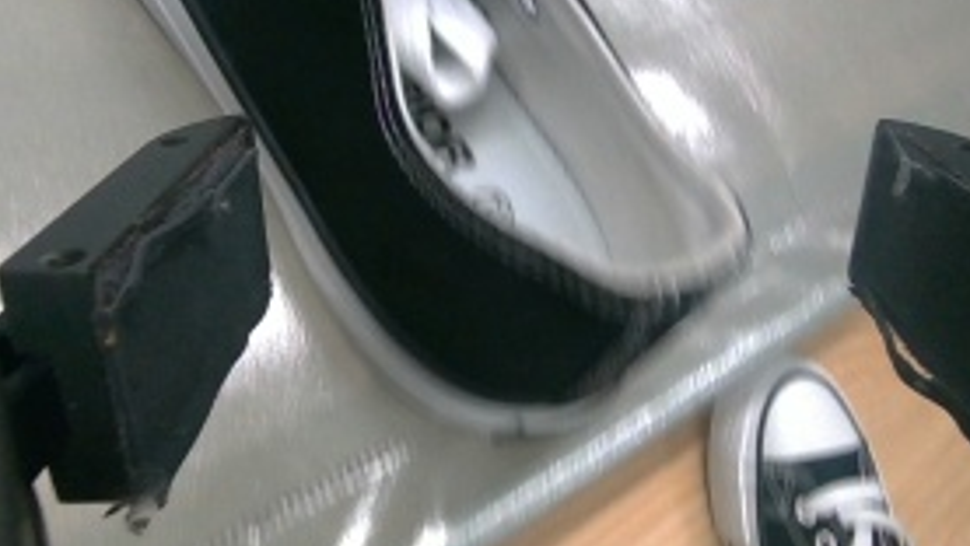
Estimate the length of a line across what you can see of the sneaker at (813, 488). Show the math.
True span ~ 8.2 cm
Endpoints: (718, 531), (871, 463)
Span in the image = sqrt((871 - 718)**2 + (531 - 463)**2) = 167 px
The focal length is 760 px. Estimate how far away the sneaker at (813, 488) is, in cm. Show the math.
Depth = focal length * true span / span in the image = 760 * 8.2 / 167 = 37.3 cm
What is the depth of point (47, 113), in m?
0.348
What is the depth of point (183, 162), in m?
0.085
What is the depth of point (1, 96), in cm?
34.4
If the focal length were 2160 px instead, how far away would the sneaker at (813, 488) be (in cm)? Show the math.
Depth = focal length * true span / span in the image = 2160 * 8.2 / 167 = 106.1 cm
